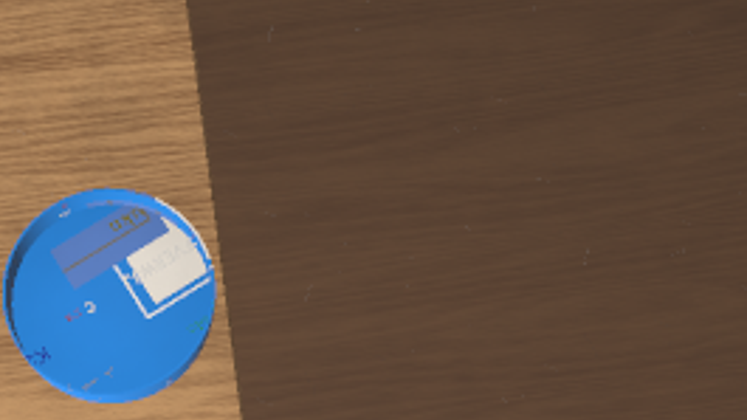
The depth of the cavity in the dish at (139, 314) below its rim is 25 mm.
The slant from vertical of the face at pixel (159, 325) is 90°.
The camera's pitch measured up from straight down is 17°.
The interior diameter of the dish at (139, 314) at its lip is 114 mm.
